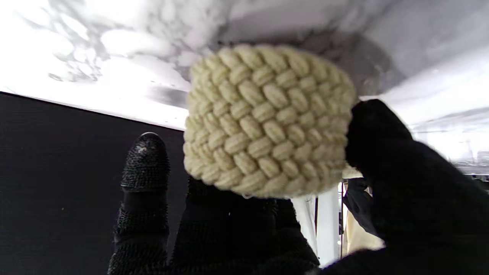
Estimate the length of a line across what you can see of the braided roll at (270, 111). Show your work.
Real size ≈ 4.3 cm
Opposite edges: (261, 197), (277, 47)
Apparent size = sqrt((277 - 261)^2 + (197 - 47)^2) = 151 px
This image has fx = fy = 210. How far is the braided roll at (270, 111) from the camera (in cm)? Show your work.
Depth = focal length * real size / apparent size = 210 * 4.3 / 151 = 6.0 cm
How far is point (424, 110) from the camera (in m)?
0.11
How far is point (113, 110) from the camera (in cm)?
14.6
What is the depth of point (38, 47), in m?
0.07
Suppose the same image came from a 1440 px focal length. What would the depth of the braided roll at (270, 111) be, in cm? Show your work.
Depth = focal length * real size / apparent size = 1440 * 4.3 / 151 = 41.0 cm
